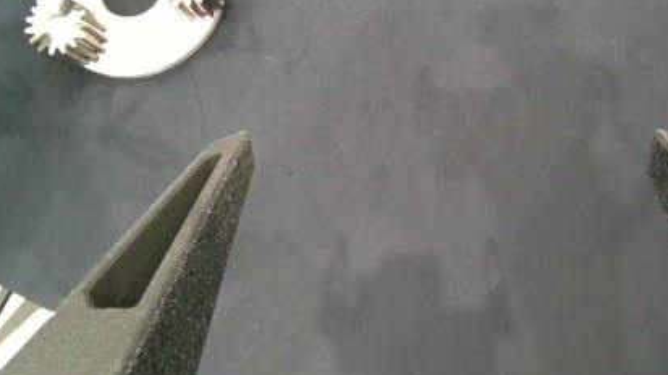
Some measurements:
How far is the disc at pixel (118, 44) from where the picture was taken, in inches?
15.8 in

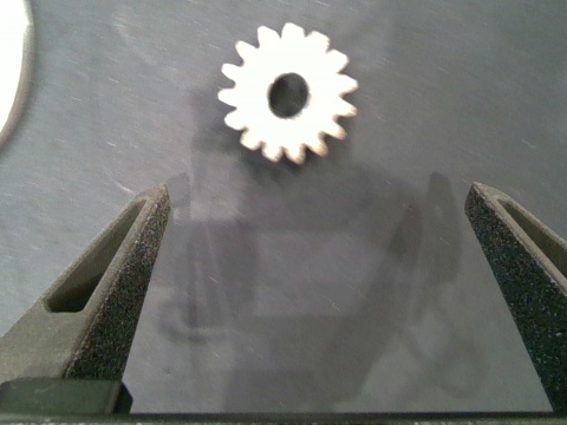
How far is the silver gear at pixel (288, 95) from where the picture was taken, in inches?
5.7 in

